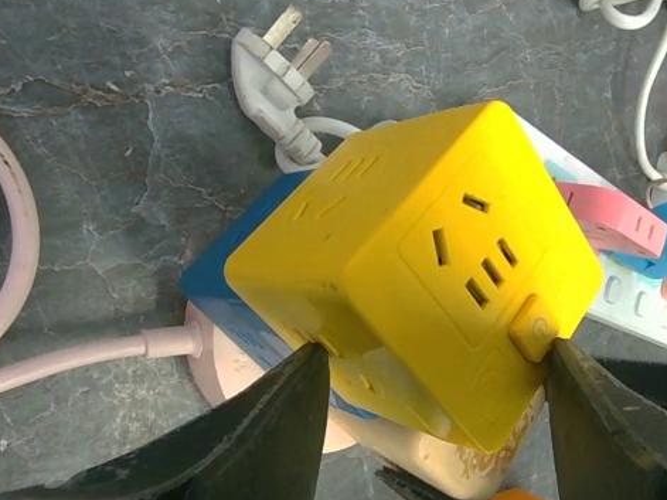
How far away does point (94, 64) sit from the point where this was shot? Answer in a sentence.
Point (94, 64) lies at roughly 22.1 centimeters from the camera.
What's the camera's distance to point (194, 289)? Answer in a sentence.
The camera's distance to point (194, 289) comes out to 22.6 centimeters.
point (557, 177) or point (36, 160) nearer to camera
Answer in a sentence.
Point (557, 177) and point (36, 160) differ in depth, and the closer of them is point (36, 160).
